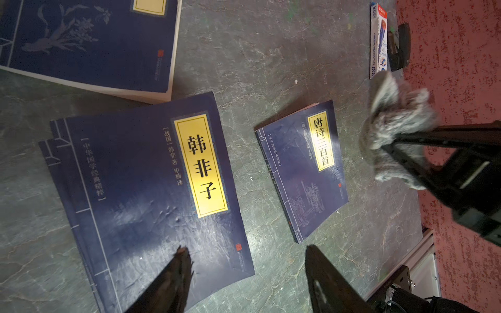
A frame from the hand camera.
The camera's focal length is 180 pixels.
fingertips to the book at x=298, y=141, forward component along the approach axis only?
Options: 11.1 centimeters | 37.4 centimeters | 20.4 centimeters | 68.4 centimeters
20.4 centimeters
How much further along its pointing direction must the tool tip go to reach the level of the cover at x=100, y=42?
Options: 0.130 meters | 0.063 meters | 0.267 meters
0.130 meters
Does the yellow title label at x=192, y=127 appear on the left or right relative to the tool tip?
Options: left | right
left
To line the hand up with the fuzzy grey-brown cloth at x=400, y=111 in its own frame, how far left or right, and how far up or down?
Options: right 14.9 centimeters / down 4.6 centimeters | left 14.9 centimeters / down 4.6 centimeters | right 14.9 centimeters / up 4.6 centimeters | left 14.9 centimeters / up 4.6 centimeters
right 14.9 centimeters / up 4.6 centimeters
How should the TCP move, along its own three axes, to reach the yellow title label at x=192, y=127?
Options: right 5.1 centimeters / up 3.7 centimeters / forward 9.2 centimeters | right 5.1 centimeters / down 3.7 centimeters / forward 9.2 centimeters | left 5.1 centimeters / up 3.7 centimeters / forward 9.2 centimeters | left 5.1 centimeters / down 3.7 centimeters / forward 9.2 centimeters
left 5.1 centimeters / up 3.7 centimeters / forward 9.2 centimeters
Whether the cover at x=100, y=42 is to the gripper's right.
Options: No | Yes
No
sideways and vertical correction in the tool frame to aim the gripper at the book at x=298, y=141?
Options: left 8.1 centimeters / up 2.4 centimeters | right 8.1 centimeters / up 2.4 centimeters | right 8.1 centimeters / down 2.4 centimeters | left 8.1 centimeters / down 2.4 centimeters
right 8.1 centimeters / down 2.4 centimeters
